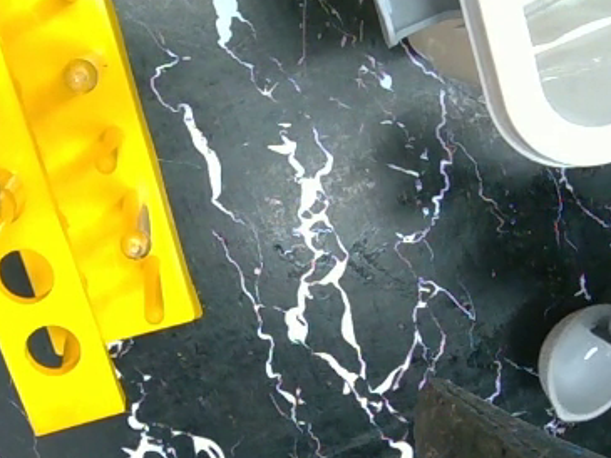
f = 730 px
Estimate the camera's range to the surface at (481, 455).
Answer:
About 11.6 centimetres.
The surface at (241, 438) is how far from the camera?
Answer:
About 40.0 centimetres.
What is the distance between the camera and the surface at (19, 381)?
Answer:
About 27.0 centimetres.
Where along the depth axis is the surface at (24, 437), counting from the camera?
Answer:
About 37.2 centimetres.
